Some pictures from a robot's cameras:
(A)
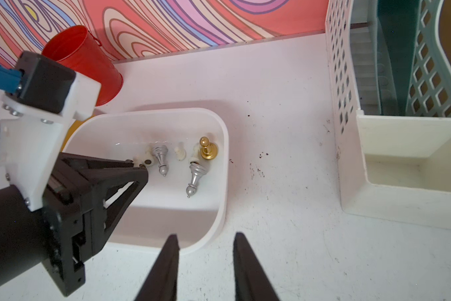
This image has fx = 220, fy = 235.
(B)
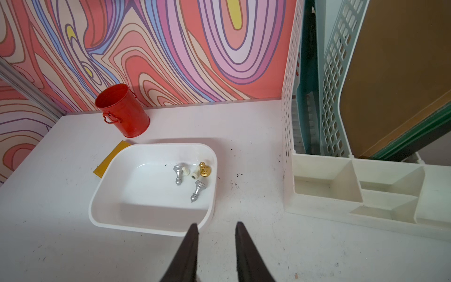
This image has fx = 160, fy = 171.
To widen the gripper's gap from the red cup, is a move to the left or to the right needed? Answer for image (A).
Right.
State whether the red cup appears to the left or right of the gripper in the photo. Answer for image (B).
Left.
